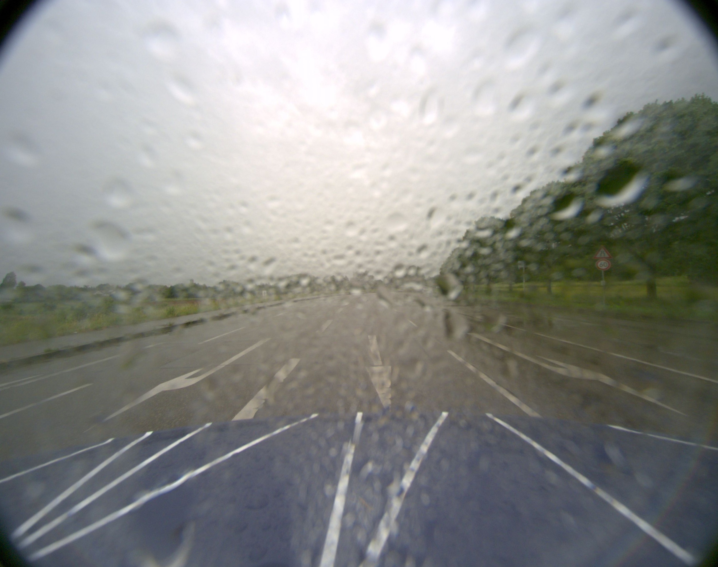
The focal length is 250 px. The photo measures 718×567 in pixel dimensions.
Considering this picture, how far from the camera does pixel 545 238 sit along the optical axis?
73.8 feet

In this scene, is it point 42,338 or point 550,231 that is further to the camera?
point 550,231

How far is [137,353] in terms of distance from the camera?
7212mm

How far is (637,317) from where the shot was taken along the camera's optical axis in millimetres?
10773

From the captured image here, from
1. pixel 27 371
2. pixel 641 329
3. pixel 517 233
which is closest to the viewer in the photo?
pixel 27 371

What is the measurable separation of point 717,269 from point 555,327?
33273 millimetres

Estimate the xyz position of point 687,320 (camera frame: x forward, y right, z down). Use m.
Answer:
(9.23, 11.98, 1.25)

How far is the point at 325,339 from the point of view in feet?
26.1

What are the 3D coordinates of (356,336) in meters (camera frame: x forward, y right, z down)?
(8.11, -0.13, 1.62)

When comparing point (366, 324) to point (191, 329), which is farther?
point (191, 329)

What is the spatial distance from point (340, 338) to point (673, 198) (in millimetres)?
17597

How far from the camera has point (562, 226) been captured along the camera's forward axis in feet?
57.9

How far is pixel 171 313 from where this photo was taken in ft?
45.5

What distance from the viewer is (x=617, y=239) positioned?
16.3 metres

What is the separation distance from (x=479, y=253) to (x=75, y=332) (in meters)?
38.3

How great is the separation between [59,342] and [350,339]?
951cm

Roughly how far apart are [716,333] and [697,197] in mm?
8290

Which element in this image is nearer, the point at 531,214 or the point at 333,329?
the point at 333,329

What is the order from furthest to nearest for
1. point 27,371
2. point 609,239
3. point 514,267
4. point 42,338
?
point 514,267 → point 609,239 → point 42,338 → point 27,371

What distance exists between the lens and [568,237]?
823 inches

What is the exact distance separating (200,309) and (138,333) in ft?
28.6

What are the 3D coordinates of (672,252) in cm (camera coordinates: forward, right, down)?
(6288, 7773, -843)

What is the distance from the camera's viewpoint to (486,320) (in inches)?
438
